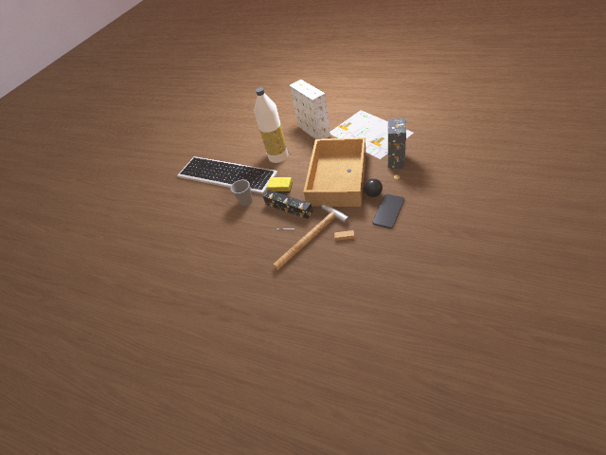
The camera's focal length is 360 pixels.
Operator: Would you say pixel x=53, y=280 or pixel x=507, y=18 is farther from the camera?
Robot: It would be pixel x=507, y=18.
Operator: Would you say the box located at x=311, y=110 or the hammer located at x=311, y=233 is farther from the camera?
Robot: It would be the box.
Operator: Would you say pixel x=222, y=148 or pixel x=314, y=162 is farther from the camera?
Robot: It would be pixel x=222, y=148.
